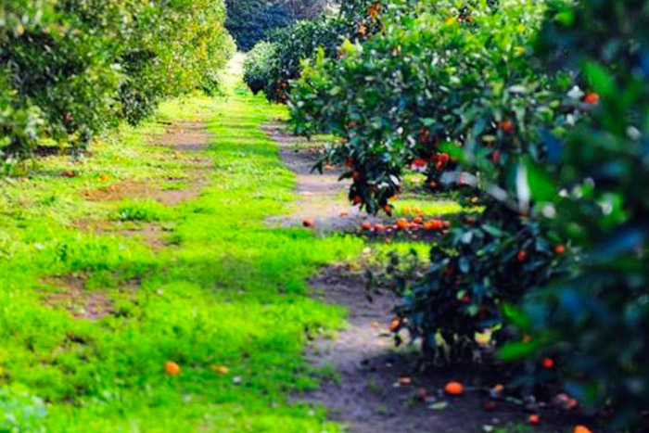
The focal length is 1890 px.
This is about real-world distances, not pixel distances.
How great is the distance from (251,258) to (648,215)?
16.5 m

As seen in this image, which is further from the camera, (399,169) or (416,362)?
(399,169)

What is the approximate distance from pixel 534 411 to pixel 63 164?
960 inches

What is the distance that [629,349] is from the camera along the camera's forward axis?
14.2 ft

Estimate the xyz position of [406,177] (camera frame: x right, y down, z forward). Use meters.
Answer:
(1.60, -0.76, 36.81)

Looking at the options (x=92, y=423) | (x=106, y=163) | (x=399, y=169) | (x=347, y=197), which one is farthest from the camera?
(x=106, y=163)

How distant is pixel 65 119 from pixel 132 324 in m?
4.77

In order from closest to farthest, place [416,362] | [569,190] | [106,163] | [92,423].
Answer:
[569,190] → [92,423] → [416,362] → [106,163]

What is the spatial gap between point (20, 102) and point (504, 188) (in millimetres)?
5210

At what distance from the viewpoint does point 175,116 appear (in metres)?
65.2

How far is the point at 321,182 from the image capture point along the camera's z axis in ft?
116

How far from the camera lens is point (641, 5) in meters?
4.89

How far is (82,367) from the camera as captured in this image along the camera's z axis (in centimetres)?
1359

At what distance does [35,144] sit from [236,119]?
5166cm

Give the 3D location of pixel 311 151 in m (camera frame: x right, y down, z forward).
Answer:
(-0.31, -1.61, 46.78)

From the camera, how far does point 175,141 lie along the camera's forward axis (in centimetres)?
4887

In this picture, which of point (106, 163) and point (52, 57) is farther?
point (106, 163)

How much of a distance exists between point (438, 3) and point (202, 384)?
37.4 ft

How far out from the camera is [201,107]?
258 ft

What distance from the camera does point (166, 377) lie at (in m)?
13.3

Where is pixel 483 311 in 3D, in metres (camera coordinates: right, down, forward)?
(1.09, 0.65, 12.91)

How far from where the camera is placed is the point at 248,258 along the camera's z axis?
20.7 m

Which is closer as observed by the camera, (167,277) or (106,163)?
(167,277)
